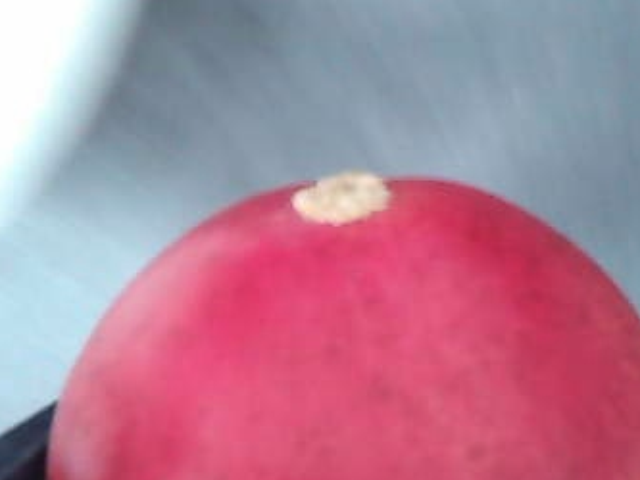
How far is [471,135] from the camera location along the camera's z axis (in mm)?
170

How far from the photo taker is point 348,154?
0.570ft

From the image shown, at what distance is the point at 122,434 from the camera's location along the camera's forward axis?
0.275 ft

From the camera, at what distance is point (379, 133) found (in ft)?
0.56

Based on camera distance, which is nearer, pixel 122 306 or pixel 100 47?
pixel 122 306

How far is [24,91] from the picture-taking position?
0.18 m

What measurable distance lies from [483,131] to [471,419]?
101mm

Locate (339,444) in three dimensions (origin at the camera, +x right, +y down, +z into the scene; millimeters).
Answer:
(2, 18, 76)

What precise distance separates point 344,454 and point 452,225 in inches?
1.16

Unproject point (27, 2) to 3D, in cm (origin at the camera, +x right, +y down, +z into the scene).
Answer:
(-5.7, -4.7, 17.3)

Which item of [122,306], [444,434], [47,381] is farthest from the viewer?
[47,381]

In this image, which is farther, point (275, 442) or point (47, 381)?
point (47, 381)

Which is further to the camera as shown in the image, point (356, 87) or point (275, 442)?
point (356, 87)

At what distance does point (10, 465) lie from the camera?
0.309 feet

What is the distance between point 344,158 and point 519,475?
0.11 m

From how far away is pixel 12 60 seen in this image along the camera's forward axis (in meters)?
0.18

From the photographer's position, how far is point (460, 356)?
0.08 meters

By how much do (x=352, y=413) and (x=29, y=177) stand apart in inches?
4.94

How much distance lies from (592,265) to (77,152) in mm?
116

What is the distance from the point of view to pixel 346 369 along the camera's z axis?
0.08m

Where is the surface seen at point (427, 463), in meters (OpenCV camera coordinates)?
(0.009, 0.019, 0.075)

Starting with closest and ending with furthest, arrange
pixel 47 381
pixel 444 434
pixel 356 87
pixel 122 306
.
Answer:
pixel 444 434
pixel 122 306
pixel 356 87
pixel 47 381

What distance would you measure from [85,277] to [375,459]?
0.405 feet
